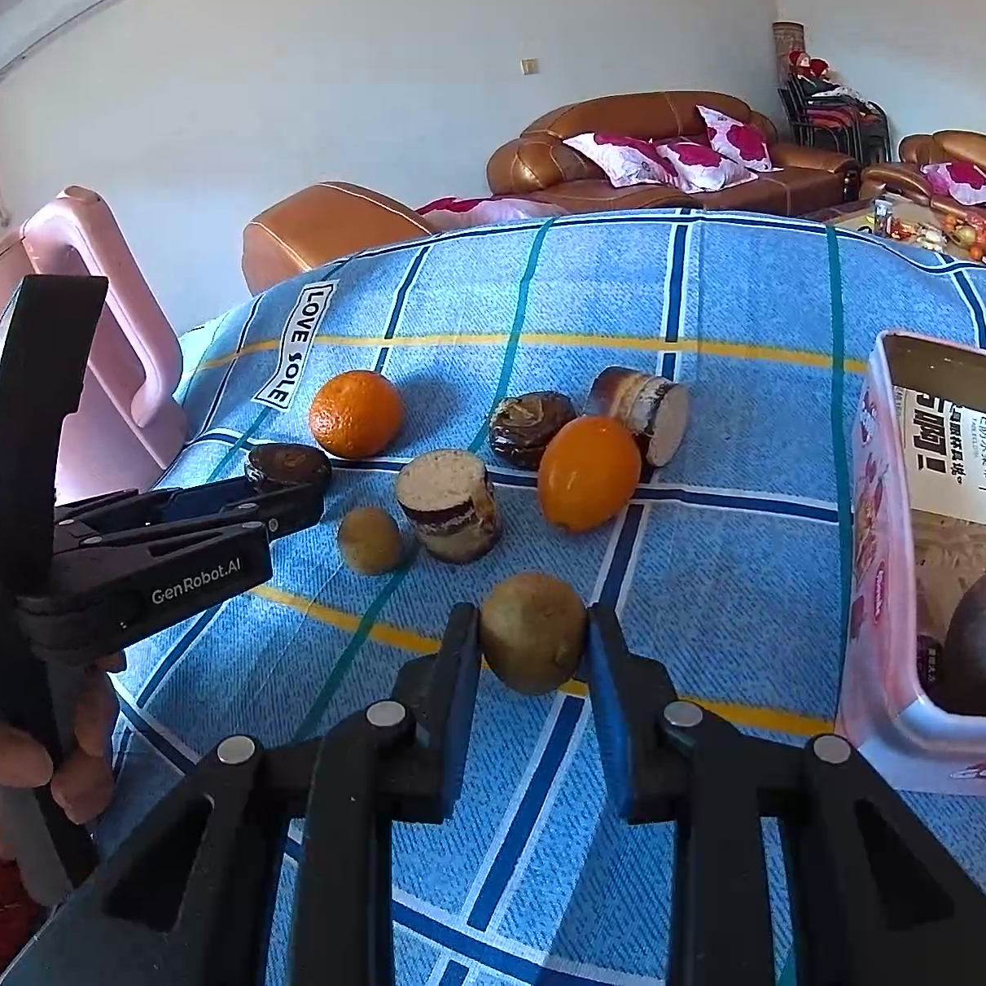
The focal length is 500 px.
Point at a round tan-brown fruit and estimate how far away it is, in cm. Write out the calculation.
Location: (532, 616)
Endpoints: (533, 571), (533, 694)
Apparent size = 694 − 571 = 123 px
Actual size ≈ 2.9 cm
Depth = focal length × actual size ÷ apparent size = 500 × 2.9 ÷ 123 = 11.8 cm
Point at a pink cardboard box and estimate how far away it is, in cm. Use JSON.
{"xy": [909, 730], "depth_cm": 7.0}
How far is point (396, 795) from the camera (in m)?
0.06
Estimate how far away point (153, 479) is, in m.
0.28
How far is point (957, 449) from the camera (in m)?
0.15
